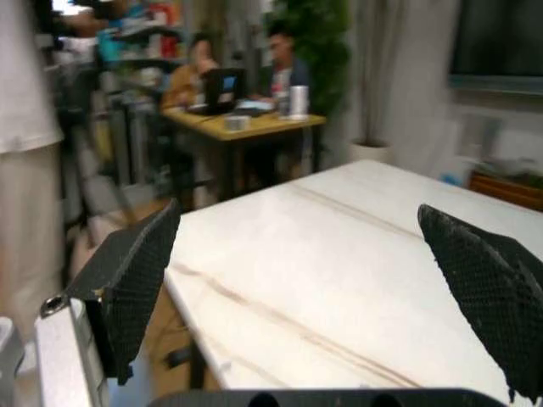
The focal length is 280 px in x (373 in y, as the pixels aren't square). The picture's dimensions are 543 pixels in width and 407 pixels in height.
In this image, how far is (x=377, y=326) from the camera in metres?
0.356

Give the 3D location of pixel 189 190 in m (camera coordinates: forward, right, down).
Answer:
(2.218, -0.646, -0.105)

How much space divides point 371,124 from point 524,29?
1.131m

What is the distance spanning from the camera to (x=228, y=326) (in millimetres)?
359

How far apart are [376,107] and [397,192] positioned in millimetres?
2007

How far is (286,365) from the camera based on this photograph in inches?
12.23

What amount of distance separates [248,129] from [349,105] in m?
1.521

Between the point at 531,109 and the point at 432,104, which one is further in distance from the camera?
the point at 432,104

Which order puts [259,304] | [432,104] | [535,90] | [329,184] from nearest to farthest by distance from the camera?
[259,304] → [329,184] → [535,90] → [432,104]

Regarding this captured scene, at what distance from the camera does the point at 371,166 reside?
0.915 meters

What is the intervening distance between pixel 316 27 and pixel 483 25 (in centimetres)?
122.8

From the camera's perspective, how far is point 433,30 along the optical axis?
2.047 meters

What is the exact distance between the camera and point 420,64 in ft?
7.088

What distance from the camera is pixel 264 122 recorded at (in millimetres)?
1755

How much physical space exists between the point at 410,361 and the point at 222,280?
0.883 ft

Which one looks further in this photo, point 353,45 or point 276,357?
point 353,45

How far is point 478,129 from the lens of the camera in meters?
1.941

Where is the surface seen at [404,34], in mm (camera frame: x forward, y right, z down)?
(2208, 1095, -1058)

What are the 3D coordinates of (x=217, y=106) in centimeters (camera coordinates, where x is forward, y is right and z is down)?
(195.7, -37.1, -54.2)

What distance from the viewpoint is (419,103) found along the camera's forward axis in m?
2.218

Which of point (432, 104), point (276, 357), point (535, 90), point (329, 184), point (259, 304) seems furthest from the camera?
point (432, 104)

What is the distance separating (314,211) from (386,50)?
2.190m

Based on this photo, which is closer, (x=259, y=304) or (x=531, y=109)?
(x=259, y=304)
